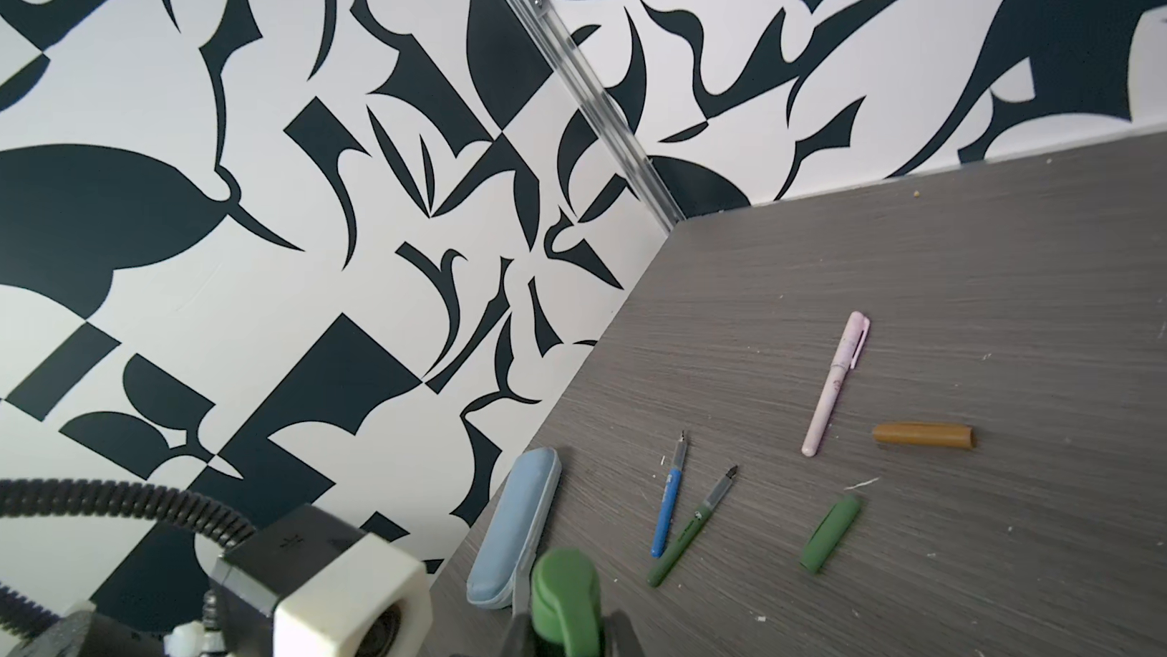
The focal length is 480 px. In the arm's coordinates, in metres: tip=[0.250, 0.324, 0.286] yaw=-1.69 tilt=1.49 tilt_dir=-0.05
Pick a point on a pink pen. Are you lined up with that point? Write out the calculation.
Pink pen: at (857, 328)
Going straight down, the gripper lands at: (565, 637)
Offset right in the image ≈ 0.125 m
Offset up in the image ≈ 0.316 m
Image right, in the arm's axes = (cos(yaw), sin(yaw)) = (cos(-1.69), sin(-1.69)) = (-0.119, -0.993)
Image up, in the arm's axes = (-sin(yaw), cos(yaw)) = (0.993, -0.119)
Move = offset right × image right + offset up × image up = 0.125 × (-0.119, -0.993) + 0.316 × (0.993, -0.119) = (0.299, -0.162) m
Goal = tip + move = (0.250, 0.324) + (0.299, -0.162) = (0.549, 0.162) m
Distance to move = √(0.299² + (-0.162)²) = 0.340 m
Lined up (within 0.02 m)? 0.340 ≥ 0.02, so no
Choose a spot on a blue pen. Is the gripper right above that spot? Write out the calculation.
Blue pen: at (681, 451)
Going straight down, the gripper lands at: (565, 637)
Offset right in the image ≈ -0.064 m (measured in the arm's xy plane; from this camera angle, the point appears right of the landing spot)
Offset up in the image ≈ 0.306 m
Image right, in the arm's axes = (cos(yaw), sin(yaw)) = (cos(-1.69), sin(-1.69)) = (-0.119, -0.993)
Image up, in the arm's axes = (-sin(yaw), cos(yaw)) = (0.993, -0.119)
Move = offset right × image right + offset up × image up = -0.064 × (-0.119, -0.993) + 0.306 × (0.993, -0.119) = (0.311, 0.027) m
Goal = tip + move = (0.250, 0.324) + (0.311, 0.027) = (0.561, 0.351) m
Distance to move = √(0.311² + 0.027²) = 0.312 m
Lined up (within 0.02 m)? 0.312 ≥ 0.02, so no
